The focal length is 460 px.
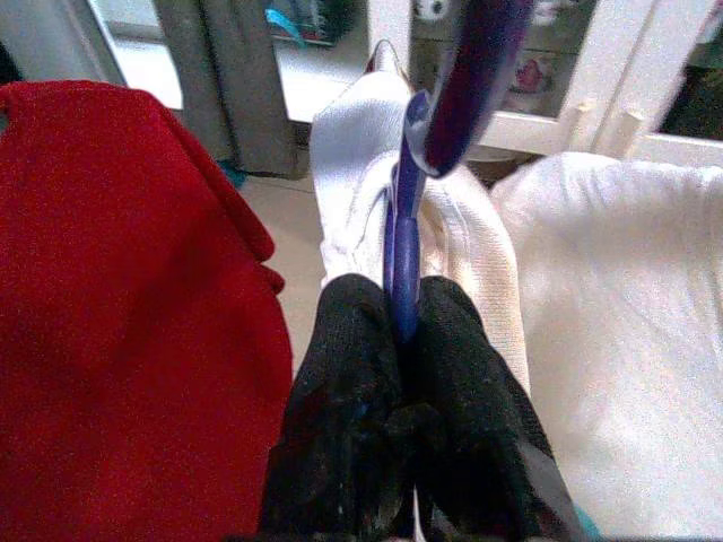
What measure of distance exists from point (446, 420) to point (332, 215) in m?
0.08

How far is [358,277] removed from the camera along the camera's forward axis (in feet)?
0.29

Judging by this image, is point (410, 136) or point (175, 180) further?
point (175, 180)

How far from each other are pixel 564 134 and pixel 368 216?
28.10 inches

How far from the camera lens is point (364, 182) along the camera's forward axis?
0.12 m

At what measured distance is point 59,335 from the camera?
244 millimetres

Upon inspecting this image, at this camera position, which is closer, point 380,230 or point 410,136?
point 410,136

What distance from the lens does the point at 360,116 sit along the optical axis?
13.4 cm

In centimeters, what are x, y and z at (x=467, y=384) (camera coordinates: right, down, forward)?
(1.4, 1.6, 6.3)

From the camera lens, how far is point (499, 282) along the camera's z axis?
0.399ft

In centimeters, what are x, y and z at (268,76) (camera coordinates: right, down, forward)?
(-21.5, -43.6, 104.6)

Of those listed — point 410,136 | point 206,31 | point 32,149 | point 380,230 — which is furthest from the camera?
point 206,31

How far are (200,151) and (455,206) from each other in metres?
0.29

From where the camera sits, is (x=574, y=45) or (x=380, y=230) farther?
(x=574, y=45)

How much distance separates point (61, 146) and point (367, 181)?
0.21m

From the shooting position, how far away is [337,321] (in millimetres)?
71

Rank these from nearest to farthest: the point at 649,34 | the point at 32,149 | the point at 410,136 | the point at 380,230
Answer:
the point at 410,136, the point at 380,230, the point at 32,149, the point at 649,34

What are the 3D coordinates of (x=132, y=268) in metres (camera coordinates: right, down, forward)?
(-0.145, 0.001, 0.289)

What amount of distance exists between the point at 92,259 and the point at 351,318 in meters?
0.24

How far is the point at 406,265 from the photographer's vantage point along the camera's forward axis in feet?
0.28

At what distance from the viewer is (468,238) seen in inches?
4.58

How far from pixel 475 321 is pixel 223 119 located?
1.19m

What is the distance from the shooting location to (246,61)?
1.01 meters
